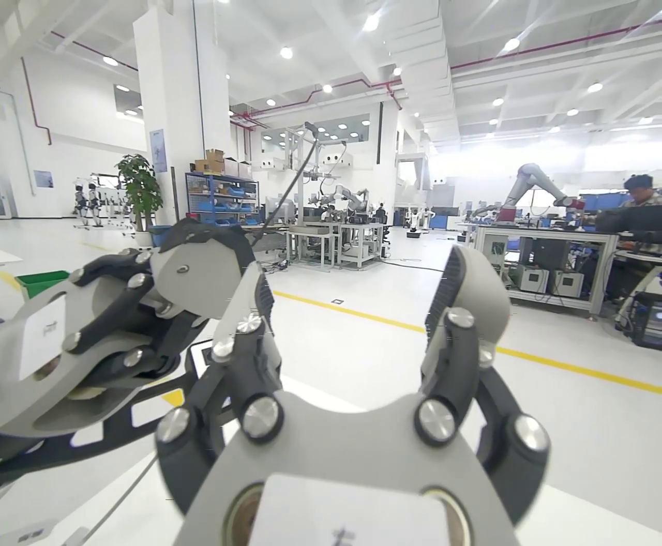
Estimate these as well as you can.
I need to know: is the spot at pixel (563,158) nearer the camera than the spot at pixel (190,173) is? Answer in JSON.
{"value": false}

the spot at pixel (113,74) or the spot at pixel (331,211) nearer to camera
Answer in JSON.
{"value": "spot at pixel (331,211)"}

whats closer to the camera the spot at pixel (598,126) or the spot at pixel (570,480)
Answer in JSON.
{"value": "spot at pixel (570,480)"}

